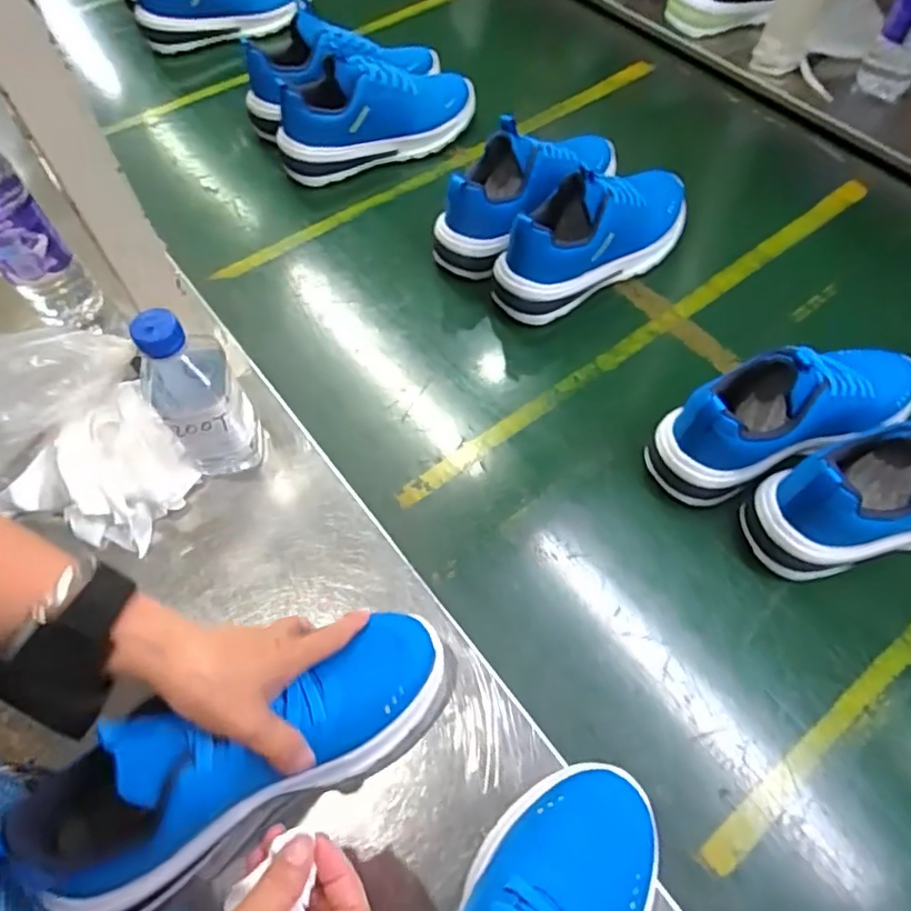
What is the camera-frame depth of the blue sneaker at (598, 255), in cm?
65.5
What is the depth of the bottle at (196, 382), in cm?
49.9
